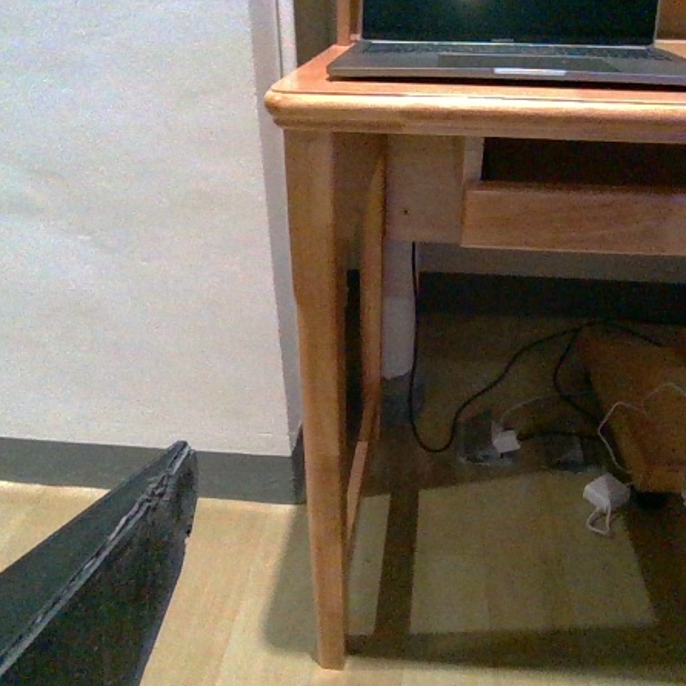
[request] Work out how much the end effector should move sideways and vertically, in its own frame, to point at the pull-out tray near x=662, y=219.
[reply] 189mm right, 73mm down
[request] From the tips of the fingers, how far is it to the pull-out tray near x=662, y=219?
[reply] around 398mm
